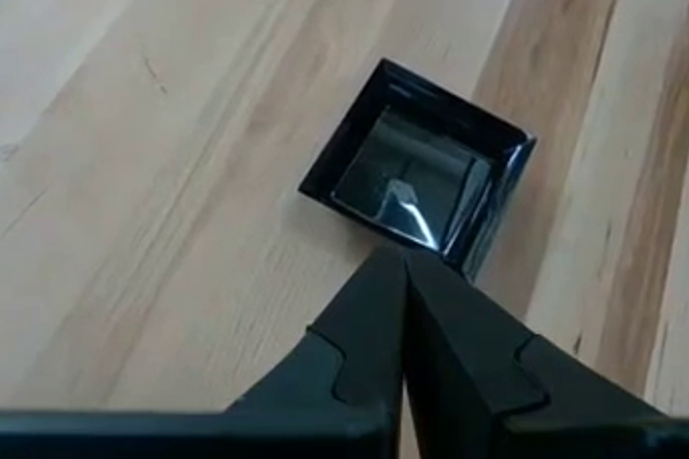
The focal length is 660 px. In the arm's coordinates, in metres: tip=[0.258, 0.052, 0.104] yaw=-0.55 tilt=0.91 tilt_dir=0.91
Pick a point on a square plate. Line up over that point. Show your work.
Square plate: pixel (420, 164)
Where the gripper would land: (337, 411)
Error right in the picture: about 0.026 m
Error up in the picture: about 0.082 m
Picture right, in the arm's axes = (cos(yaw), sin(yaw)) = (cos(-0.55), sin(-0.55)) = (0.853, -0.523)
Picture up, in the arm's axes = (-sin(yaw), cos(yaw)) = (0.523, 0.853)
Move = error right * picture right + error up * picture up = 0.026 * (0.853, -0.523) + 0.082 * (0.523, 0.853) = (0.065, 0.056) m
Goal = tip + move = (0.258, 0.052) + (0.065, 0.056) = (0.323, 0.108) m
Distance to move = sqrt(0.065^2 + 0.056^2) = 0.086 m
Lined up to begin with (within 0.02 m)? 0.086 >= 0.02, so no
